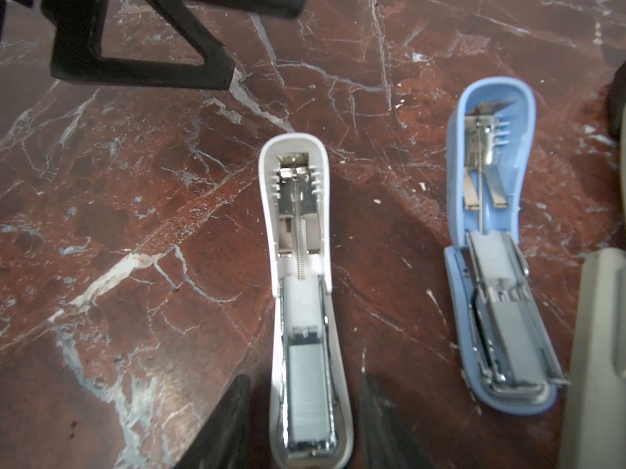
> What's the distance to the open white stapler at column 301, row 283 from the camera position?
Depth: 10.1 cm.
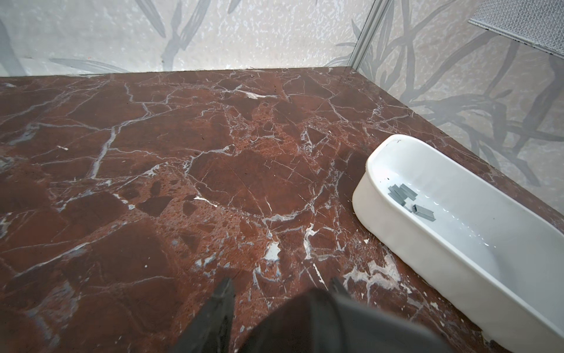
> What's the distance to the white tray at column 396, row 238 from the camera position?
Depth: 21.7 cm.
